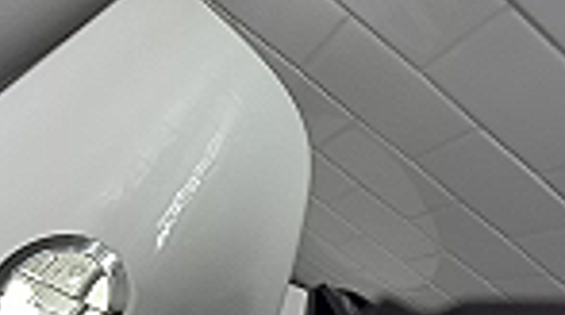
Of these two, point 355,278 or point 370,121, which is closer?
point 370,121

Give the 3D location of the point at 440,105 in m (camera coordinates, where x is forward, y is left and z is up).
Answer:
(0.324, -0.145, 0.048)

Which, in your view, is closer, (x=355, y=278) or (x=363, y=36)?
(x=363, y=36)

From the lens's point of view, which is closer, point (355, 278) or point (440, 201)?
point (440, 201)

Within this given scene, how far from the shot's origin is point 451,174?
0.370 meters

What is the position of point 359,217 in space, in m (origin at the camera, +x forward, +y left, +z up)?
(0.482, -0.107, -0.083)

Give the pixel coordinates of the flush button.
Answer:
(51,286)

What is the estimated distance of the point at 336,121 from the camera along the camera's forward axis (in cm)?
37.3

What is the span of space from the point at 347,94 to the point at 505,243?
264 mm

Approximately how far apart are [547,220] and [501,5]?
0.235 meters

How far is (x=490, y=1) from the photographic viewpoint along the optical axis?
25.7 cm

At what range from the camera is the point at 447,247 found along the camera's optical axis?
45.3 centimetres

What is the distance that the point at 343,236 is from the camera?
0.530m

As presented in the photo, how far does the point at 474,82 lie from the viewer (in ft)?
0.983

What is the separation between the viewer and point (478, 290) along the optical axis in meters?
0.485

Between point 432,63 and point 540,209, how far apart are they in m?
0.195

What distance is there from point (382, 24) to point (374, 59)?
34 millimetres

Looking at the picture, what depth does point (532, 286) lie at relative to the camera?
1.445 feet
